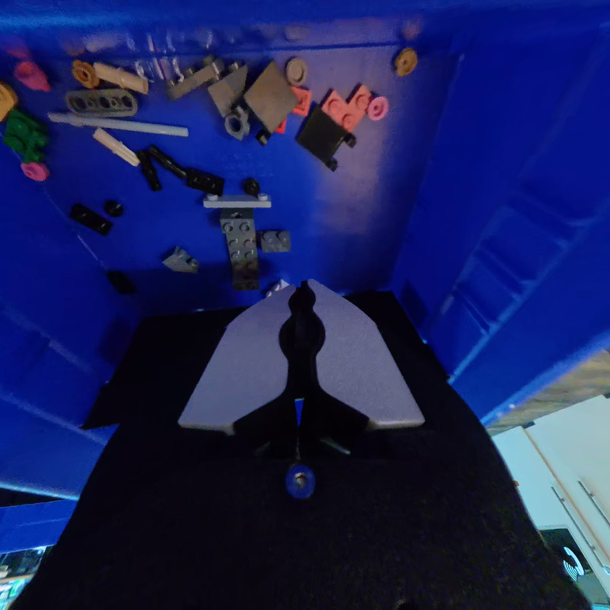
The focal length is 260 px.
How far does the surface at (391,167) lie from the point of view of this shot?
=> Approximately 128 millimeters
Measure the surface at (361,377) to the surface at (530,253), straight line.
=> Approximately 74 millimeters
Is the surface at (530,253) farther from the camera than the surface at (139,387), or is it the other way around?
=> The surface at (139,387)
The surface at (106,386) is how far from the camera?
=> Approximately 145 millimeters
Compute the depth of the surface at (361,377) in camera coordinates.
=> Approximately 76 millimeters
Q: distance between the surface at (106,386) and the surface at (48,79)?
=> Approximately 139 millimeters
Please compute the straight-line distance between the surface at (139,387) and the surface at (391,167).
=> Approximately 179 millimeters
